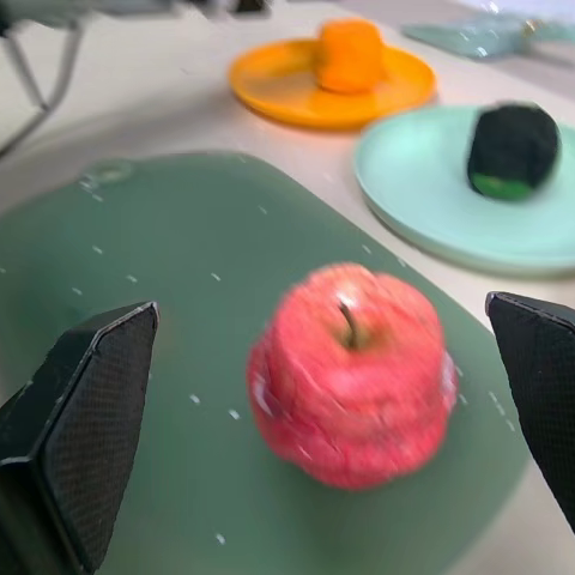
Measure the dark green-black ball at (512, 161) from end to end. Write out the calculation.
Actual span ≈ 6.1 cm
Opposite edges: (505, 199), (524, 104)
Span in the image = √((524 − 505)² + (199 − 104)²) = 97 px
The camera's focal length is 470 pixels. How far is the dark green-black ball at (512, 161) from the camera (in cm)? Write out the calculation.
Distance = focal length × actual span ÷ span in the image = 470 × 6.1 ÷ 97 = 29.6 cm
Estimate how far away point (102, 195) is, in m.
0.319
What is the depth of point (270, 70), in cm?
49.0
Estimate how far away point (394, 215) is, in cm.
29.4
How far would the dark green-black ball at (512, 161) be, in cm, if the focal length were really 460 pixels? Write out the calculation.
Distance = focal length × actual span ÷ span in the image = 460 × 6.1 ÷ 97 = 28.9 cm
